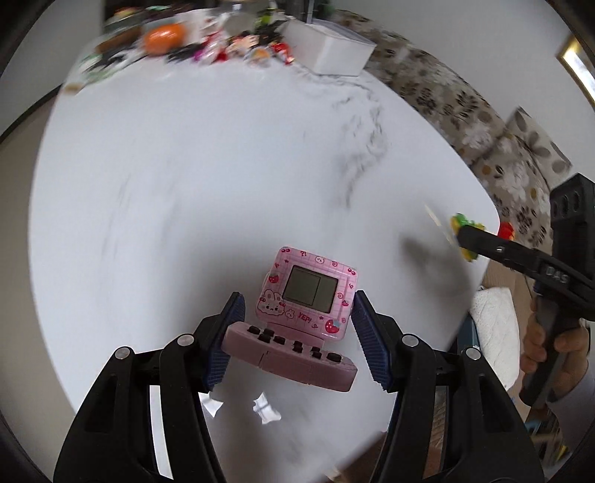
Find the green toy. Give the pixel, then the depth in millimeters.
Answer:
(460, 219), 156 millimeters

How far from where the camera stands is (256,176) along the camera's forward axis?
0.249 meters

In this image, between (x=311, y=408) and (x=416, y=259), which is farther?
(x=416, y=259)

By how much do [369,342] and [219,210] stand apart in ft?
0.617

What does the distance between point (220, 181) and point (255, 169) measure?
0.140 ft

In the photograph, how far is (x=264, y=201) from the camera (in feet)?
0.781

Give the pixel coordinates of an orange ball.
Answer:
(163, 35)

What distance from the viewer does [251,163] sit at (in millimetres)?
255

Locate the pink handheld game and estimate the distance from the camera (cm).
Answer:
[303, 316], 11.1 cm

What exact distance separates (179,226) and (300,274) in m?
0.148

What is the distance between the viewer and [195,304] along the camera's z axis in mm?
180

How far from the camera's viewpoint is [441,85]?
0.940 metres

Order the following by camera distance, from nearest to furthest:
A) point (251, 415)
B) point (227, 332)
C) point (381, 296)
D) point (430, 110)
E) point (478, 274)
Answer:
point (227, 332), point (251, 415), point (381, 296), point (478, 274), point (430, 110)

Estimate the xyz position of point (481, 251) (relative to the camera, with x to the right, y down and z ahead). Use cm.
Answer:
(13.3, 0.8, 12.8)

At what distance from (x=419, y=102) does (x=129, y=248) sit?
1610 mm

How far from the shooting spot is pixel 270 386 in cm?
16.7

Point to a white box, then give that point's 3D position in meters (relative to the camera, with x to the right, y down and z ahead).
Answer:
(327,51), at (0.059, -0.396, 0.353)

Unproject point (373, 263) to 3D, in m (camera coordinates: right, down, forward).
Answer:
(0.081, 0.024, 0.241)

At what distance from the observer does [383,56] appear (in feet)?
3.619

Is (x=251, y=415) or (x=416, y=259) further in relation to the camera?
(x=416, y=259)

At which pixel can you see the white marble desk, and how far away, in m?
(185, 185), 0.223 m

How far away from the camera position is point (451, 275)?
0.266m

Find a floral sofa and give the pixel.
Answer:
[501,148]
